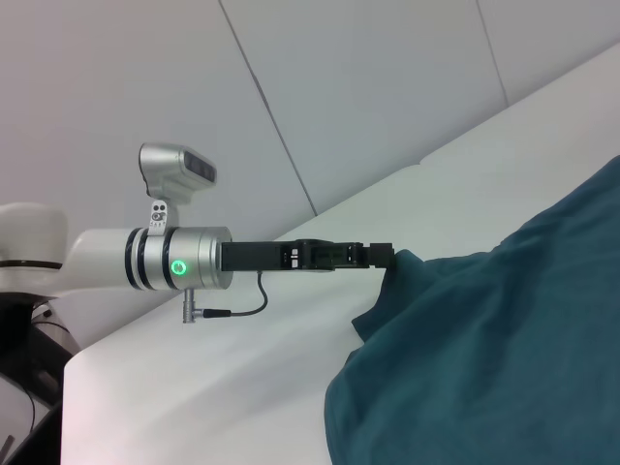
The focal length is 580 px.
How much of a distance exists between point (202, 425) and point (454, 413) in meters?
0.252

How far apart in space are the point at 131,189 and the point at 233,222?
0.158 metres

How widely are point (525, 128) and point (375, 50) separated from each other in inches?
10.16

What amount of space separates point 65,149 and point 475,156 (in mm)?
577

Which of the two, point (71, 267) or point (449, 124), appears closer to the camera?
point (71, 267)

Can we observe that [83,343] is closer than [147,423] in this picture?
No

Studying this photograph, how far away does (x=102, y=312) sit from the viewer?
878 millimetres

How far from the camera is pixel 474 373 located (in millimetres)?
436

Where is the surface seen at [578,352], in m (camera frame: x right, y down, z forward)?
(0.182, 0.081, 0.410)

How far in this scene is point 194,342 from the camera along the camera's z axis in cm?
71.8

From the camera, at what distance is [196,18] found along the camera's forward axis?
815 mm

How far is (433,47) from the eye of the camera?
956mm

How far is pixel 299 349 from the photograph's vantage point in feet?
1.943

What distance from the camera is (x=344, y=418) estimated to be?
457 millimetres

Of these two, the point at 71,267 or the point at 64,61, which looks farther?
the point at 64,61

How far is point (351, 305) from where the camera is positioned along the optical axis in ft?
2.046

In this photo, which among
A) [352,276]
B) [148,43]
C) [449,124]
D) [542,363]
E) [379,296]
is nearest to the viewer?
[542,363]

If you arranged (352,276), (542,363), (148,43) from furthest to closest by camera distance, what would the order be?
(148,43) → (352,276) → (542,363)

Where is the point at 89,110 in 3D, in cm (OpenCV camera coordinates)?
(-30.4, -16.8, 79.8)

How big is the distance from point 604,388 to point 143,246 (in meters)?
0.365

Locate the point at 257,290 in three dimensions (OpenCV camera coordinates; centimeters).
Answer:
(-7.7, 7.3, 77.4)

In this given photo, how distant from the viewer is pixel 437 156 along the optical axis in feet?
3.104

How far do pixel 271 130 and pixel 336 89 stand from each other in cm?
12.2
